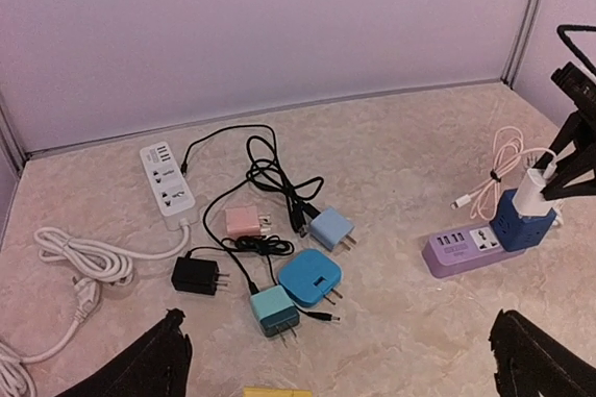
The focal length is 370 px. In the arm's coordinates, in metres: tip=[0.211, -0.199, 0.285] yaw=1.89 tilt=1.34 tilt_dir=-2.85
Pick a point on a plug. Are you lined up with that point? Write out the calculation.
Plug: pixel (276, 313)
Where the gripper would land, going straight down: below the image
Gap right in the image ≈ -0.035 m
Gap up in the image ≈ 0.133 m
Image right, in the arm's axes = (cos(yaw), sin(yaw)) = (cos(1.89), sin(1.89)) = (-0.314, 0.949)
Image up, in the arm's axes = (-sin(yaw), cos(yaw)) = (-0.949, -0.314)
Move = gap right × image right + gap up × image up = -0.035 × (-0.314, 0.949) + 0.133 × (-0.949, -0.314) = (-0.115, -0.075) m
New position = tip + move = (0.211, -0.199) + (-0.115, -0.075) = (0.096, -0.274) m
Distance to move = √((-0.115)² + (-0.075)²) = 0.137 m
Lined up (within 0.02 m)? 0.137 ≥ 0.02, so no
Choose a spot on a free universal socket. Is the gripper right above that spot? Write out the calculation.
Free universal socket: pixel (452, 252)
Where the gripper would land, going straight down: below the image
Gap right in the image ≈ 0.172 m
Gap up in the image ≈ 0.216 m
Image right, in the arm's axes = (cos(yaw), sin(yaw)) = (cos(1.89), sin(1.89)) = (-0.314, 0.949)
Image up, in the arm's axes = (-sin(yaw), cos(yaw)) = (-0.949, -0.314)
Move = gap right × image right + gap up × image up = 0.172 × (-0.314, 0.949) + 0.216 × (-0.949, -0.314) = (-0.259, 0.095) m
New position = tip + move = (0.211, -0.199) + (-0.259, 0.095) = (-0.048, -0.104) m
Distance to move = √((-0.259)² + 0.095²) = 0.276 m
Lined up (within 0.02 m)? 0.276 ≥ 0.02, so no
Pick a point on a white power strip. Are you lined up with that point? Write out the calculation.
White power strip: pixel (172, 193)
Where the gripper would land, going straight down: below the image
Gap right in the image ≈ -0.195 m
Gap up in the image ≈ 0.291 m
Image right, in the arm's axes = (cos(yaw), sin(yaw)) = (cos(1.89), sin(1.89)) = (-0.314, 0.949)
Image up, in the arm's axes = (-sin(yaw), cos(yaw)) = (-0.949, -0.314)
Move = gap right × image right + gap up × image up = -0.195 × (-0.314, 0.949) + 0.291 × (-0.949, -0.314) = (-0.215, -0.276) m
New position = tip + move = (0.211, -0.199) + (-0.215, -0.276) = (-0.004, -0.475) m
Distance to move = √((-0.215)² + (-0.276)²) = 0.350 m
Lined up (within 0.02 m)? 0.350 ≥ 0.02, so no
